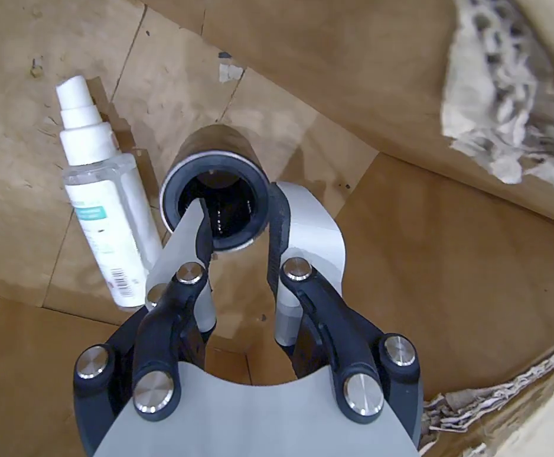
Taking 220 mm as the threshold, is point (552, 330) beyond it from the camera? (yes/no)

No

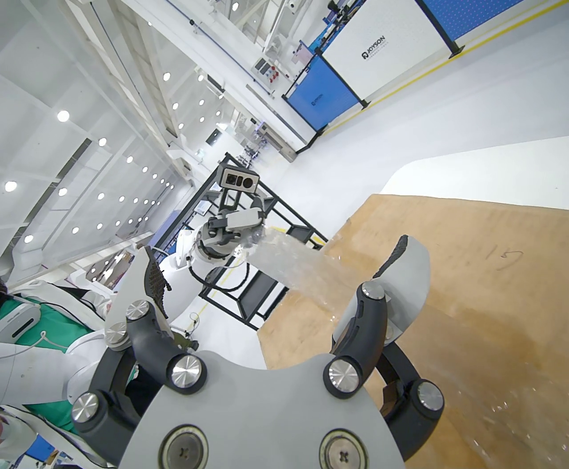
Taking 800 mm as the threshold, is point (438, 96) beyond it from the camera? (yes/no)

Yes

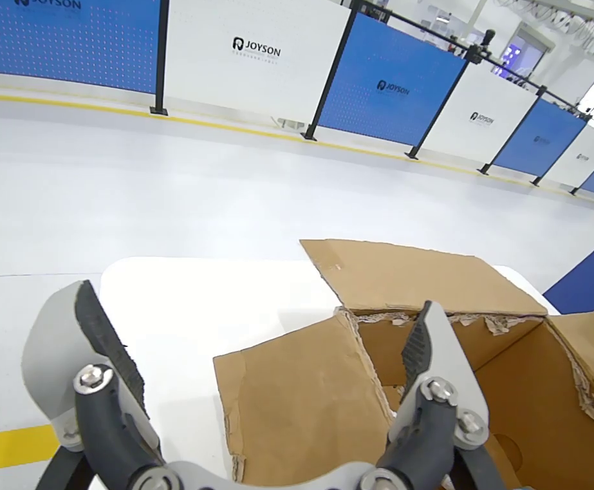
Taking 4000 mm as the threshold, is point (211, 228) beyond it from the camera? (yes/no)

No

